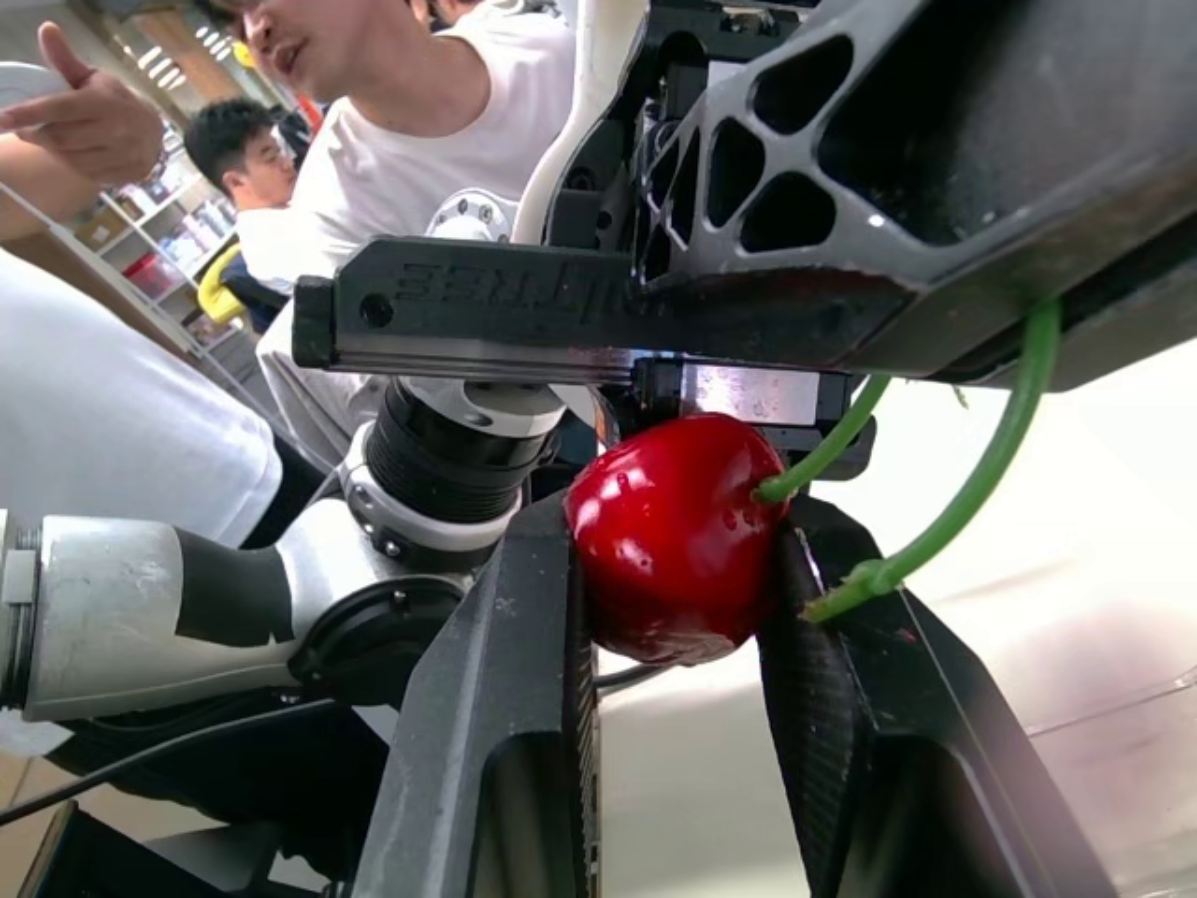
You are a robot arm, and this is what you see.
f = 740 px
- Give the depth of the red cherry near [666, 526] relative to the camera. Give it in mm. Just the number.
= 75
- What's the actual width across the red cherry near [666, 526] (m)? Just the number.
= 0.022
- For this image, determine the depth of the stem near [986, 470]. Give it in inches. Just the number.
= 2.4
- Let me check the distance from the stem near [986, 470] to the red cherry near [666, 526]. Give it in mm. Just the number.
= 30
